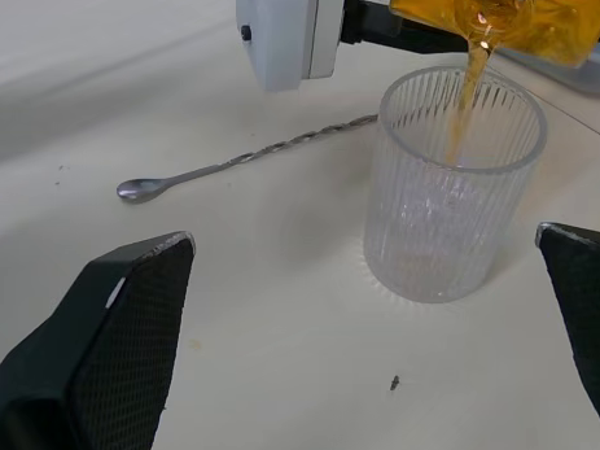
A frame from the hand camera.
How much extra distance from the camera does pixel (393,293) have compared with pixel (323,16)? Use mm.
Answer: Around 91 mm
How much extra distance from the camera does pixel (227,396) have compared with pixel (576,349)? Use mm.
Answer: Around 133 mm
depth from camera for pixel (276,71)
Use mm.
Answer: Around 182 mm
What distance separates pixel (441,129) from the camera? Use mm.
Answer: Around 239 mm
Could you work out the distance between pixel (323,16) and pixel (227,396)? Use mm.
Answer: Around 158 mm
the depth at pixel (402,171)? Use mm.
Answer: Around 202 mm
Q: distance between pixel (402,171) and pixel (393,293)? Use mm.
Answer: Around 80 mm
